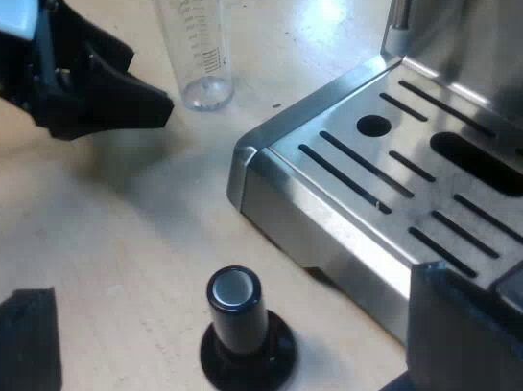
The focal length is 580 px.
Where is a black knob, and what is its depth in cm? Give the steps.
Position in the image: (249, 349)
Opposite edges: (203, 335), (292, 335)
Apparent span = 292 − 203 = 89 px
Physical span ≈ 4.6 cm
Depth = focal length × physical span ÷ apparent span = 580 × 4.6 ÷ 89 = 30.0 cm
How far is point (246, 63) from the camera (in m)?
0.478
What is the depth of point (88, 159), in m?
0.425
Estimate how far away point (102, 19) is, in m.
0.549
